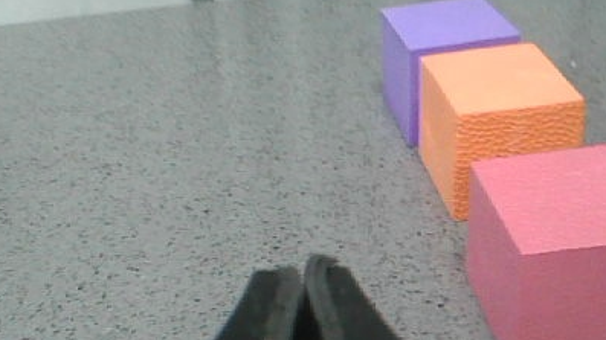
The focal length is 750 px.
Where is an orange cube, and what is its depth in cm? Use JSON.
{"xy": [496, 101], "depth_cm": 33.6}
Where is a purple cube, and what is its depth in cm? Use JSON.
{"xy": [417, 29], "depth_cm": 41.4}
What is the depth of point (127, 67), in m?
0.55
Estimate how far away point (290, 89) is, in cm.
49.5
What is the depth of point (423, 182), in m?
0.39
